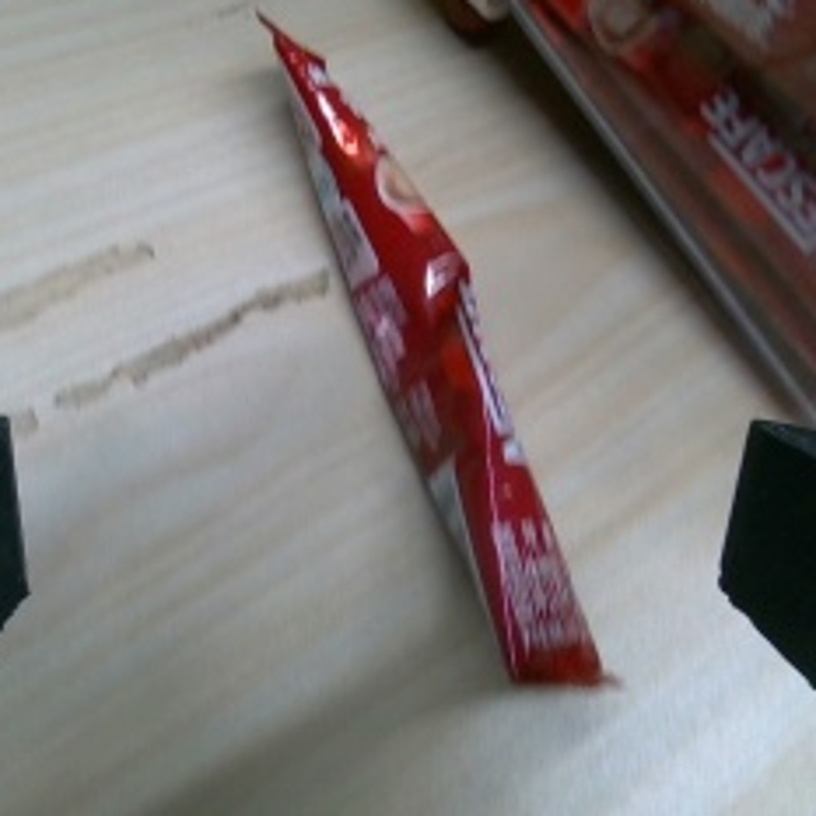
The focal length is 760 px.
What is the length of the red coffee stick at [404, 267] at its widest or tallest, whichever is longer?
A. 48.7cm
B. 24.1cm
C. 11.9cm
C
From this vantage point, how far off is the red coffee stick at [404, 267]?
A. 14.6cm
B. 24.0cm
A
